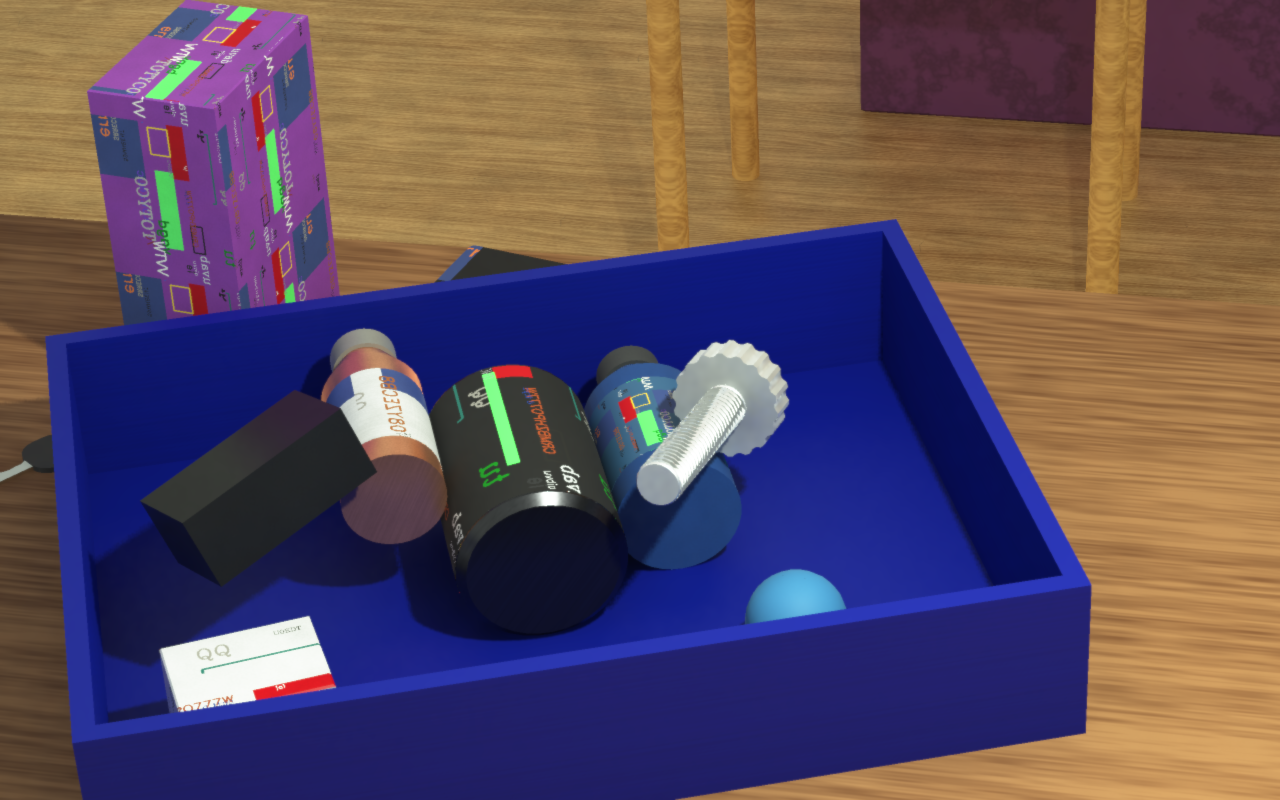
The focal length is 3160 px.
camera range gap pixel 1190,187 over the bottle at 629,439 = 176 cm
dist pixel 85,138 to the bottle at 629,439 = 206 cm
the can at 526,502 vs pixel 85,138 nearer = The can at 526,502
more distant: pixel 747,212 or the box at 215,165 = Pixel 747,212
larger camera distance pixel 420,280 or the bolt at 715,416 = Pixel 420,280
viewer distance to pixel 255,435 = 132 cm
pixel 1037,669 camera distance = 126 cm
pixel 602,743 z distance from camera = 124 cm
